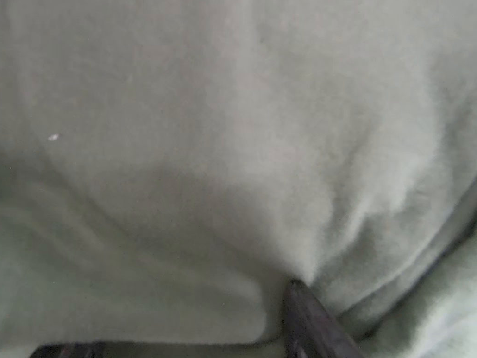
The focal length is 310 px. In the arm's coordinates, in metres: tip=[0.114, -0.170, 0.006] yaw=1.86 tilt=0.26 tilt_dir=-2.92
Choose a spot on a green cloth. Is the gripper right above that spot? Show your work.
Green cloth: pixel (202, 84)
Where the gripper would land: (191, 314)
Error right in the image ≈ 0.003 m
Error up in the image ≈ 0.065 m
Image right, in the arm's axes = (cos(yaw), sin(yaw)) = (cos(1.86), sin(1.86)) = (-0.285, 0.958)
Image up, in the arm's axes = (-sin(yaw), cos(yaw)) = (-0.958, -0.285)
Move = error right * image right + error up * image up = 0.003 * (-0.285, 0.958) + 0.065 * (-0.958, -0.285) = (-0.063, -0.016) m
New position = tip + move = (0.114, -0.170) + (-0.063, -0.016) = (0.051, -0.186) m
Distance to move = sqrt((-0.063)^2 + (-0.016)^2) = 0.065 m
Lined up (within 0.02 m)? 0.065 >= 0.02, so no
